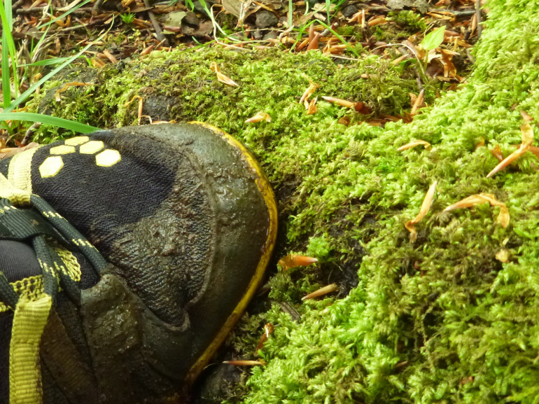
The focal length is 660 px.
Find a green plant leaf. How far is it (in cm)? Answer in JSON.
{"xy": [38, 119], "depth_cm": 27.3}
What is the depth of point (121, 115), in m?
0.305
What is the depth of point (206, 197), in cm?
23.9
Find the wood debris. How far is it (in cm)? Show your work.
Pixel: (421, 212)
Edges: (410, 241), (436, 182)
Apparent span = sqrt((436 - 410)**2 + (241 - 182)**2) = 64 px
Real span ~ 2.0 cm
Distance from the camera = focal length * real span / apparent span = 660 * 2.0 / 64 = 20.6 cm
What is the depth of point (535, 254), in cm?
17.2
